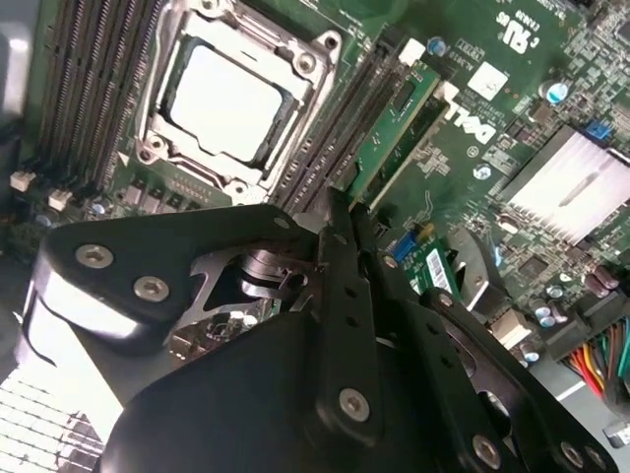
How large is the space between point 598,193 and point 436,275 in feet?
0.280

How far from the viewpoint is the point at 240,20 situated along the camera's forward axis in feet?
0.530

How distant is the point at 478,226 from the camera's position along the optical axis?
0.669ft

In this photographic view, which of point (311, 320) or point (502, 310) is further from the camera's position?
point (502, 310)

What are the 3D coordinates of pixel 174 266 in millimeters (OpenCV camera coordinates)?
(-29, 7, 81)

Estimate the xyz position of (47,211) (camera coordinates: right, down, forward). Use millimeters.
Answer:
(-154, -13, 224)

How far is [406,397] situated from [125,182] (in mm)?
190

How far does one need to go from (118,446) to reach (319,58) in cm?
15.7

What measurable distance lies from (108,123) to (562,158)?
0.213 m

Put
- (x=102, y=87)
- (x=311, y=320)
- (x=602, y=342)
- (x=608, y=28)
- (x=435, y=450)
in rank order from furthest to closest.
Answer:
(x=602, y=342) → (x=102, y=87) → (x=608, y=28) → (x=311, y=320) → (x=435, y=450)

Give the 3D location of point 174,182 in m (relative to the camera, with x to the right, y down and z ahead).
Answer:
(-0.074, -0.027, 0.209)

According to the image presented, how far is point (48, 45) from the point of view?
178mm

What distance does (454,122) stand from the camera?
179mm

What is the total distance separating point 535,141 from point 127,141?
0.200 meters

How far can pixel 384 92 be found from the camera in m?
0.172

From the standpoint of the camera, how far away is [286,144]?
18.9cm

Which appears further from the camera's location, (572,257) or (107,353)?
(572,257)

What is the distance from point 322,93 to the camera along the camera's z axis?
0.176 metres

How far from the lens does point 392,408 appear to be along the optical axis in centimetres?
7.5

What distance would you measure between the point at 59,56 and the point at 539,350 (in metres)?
0.310

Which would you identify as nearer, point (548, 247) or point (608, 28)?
point (608, 28)

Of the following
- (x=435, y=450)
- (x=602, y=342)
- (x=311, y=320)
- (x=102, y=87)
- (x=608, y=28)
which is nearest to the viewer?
(x=435, y=450)

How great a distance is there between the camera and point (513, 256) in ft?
0.695
